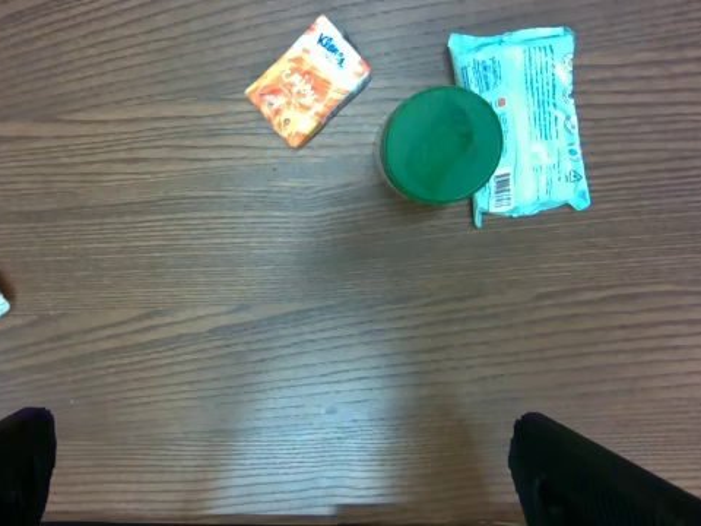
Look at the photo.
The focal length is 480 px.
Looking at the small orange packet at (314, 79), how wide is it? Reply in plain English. Width-wise, the small orange packet at (314, 79) comes in at 74mm.
